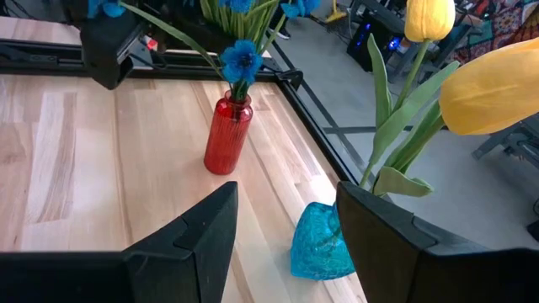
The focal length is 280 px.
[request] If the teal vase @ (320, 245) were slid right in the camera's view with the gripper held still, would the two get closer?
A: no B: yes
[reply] A
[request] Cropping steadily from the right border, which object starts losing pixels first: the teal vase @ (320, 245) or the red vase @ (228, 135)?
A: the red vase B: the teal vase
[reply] B
